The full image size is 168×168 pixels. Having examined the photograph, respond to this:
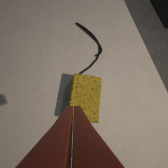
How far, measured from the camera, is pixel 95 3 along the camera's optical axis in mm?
343

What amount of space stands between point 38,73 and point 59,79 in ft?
0.155

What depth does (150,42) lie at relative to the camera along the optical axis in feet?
4.894

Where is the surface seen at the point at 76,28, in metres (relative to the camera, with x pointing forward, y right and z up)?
(0.306, -0.020, 0.143)

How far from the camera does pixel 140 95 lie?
0.284 meters

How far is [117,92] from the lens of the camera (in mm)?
276

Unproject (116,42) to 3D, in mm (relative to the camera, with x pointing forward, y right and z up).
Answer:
(316, 83, 108)

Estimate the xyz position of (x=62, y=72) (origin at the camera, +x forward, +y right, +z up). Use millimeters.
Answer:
(265, -49, 26)

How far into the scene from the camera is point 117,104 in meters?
0.268

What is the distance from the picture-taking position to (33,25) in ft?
0.941

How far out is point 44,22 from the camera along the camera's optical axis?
0.295 m

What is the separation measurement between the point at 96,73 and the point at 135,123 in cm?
13.7

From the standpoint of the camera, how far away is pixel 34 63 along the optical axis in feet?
0.851

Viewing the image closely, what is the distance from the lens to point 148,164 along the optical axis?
0.244 metres

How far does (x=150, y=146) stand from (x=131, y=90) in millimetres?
119

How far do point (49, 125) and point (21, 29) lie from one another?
23.5 centimetres
